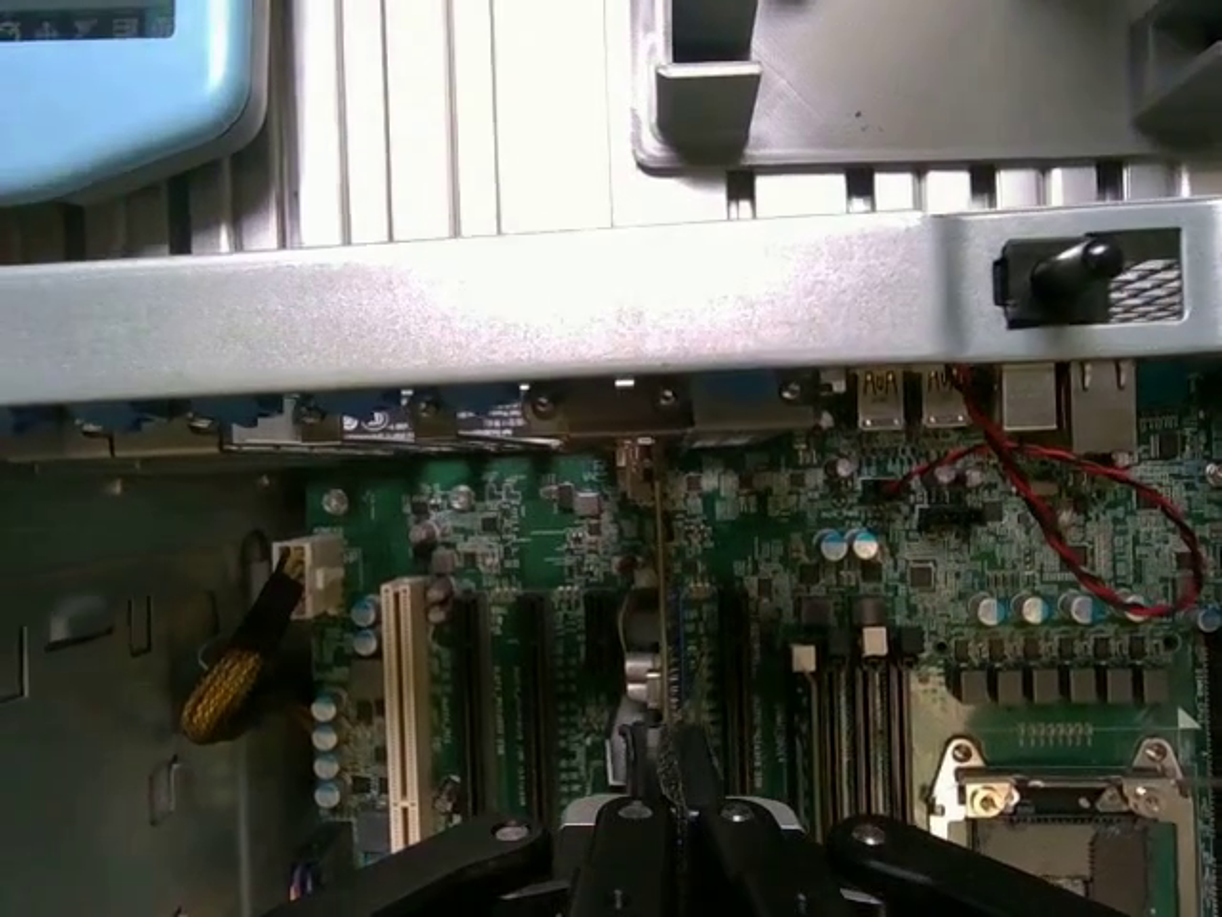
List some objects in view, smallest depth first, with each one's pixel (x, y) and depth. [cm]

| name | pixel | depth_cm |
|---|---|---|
| black yellow braided cable | [210, 713] | 17.6 |
| green motherboard | [925, 656] | 22.9 |
| light blue device | [102, 98] | 23.2 |
| gray plastic tray | [841, 81] | 24.5 |

